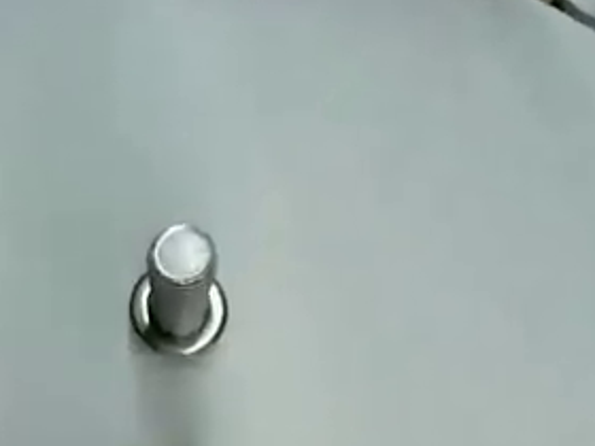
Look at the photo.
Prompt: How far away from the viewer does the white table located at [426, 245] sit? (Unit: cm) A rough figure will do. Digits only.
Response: 23

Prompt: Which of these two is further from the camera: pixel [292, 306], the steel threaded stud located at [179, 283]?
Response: pixel [292, 306]

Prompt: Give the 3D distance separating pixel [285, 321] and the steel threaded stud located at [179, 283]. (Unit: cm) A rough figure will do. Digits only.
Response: 8

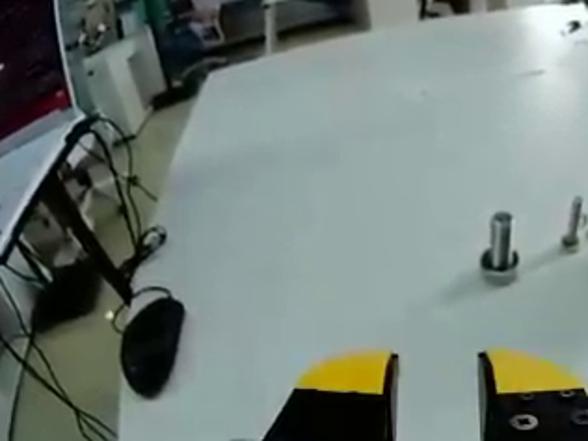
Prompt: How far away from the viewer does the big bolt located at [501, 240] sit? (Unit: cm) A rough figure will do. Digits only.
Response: 30

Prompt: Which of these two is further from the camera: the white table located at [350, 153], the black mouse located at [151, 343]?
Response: white table

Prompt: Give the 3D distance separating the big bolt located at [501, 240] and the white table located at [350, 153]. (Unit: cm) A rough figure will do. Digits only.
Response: 31

